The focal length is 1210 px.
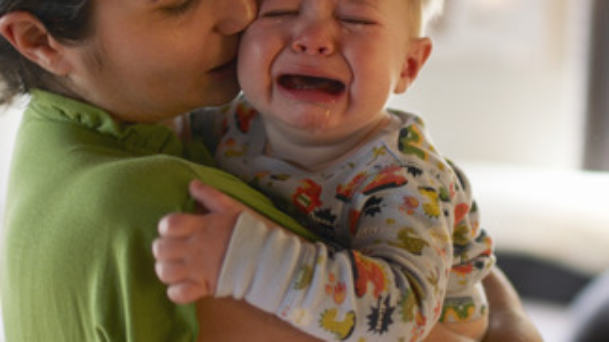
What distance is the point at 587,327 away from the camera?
379 cm

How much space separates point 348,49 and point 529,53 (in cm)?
423

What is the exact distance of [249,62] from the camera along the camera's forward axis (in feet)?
3.86

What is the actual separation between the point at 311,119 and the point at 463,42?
436cm

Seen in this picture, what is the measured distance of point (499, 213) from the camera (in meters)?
4.71

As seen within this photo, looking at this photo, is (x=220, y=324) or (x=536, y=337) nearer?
(x=220, y=324)

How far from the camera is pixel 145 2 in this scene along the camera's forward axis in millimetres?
1040

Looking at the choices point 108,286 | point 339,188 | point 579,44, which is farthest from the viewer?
point 579,44

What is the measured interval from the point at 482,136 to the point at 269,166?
14.1 feet

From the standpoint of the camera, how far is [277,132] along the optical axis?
1.25 metres

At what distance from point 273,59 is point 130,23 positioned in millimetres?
178

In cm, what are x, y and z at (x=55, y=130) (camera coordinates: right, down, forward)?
(-22, -4, 107)

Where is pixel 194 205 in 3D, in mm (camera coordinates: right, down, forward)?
(-87, 27, 956)

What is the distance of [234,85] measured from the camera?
1.21 meters

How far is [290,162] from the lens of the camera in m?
1.22

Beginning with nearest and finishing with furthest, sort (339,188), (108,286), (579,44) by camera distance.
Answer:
1. (108,286)
2. (339,188)
3. (579,44)

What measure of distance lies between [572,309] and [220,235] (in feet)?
11.9

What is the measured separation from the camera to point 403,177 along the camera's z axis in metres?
1.12

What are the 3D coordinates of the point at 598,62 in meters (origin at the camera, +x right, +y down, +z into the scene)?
(1.30, -0.48, 5.32)

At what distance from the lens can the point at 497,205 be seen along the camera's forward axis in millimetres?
4728

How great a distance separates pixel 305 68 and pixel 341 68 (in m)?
0.04

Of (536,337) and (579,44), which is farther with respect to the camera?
(579,44)

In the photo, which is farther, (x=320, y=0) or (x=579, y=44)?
(x=579, y=44)
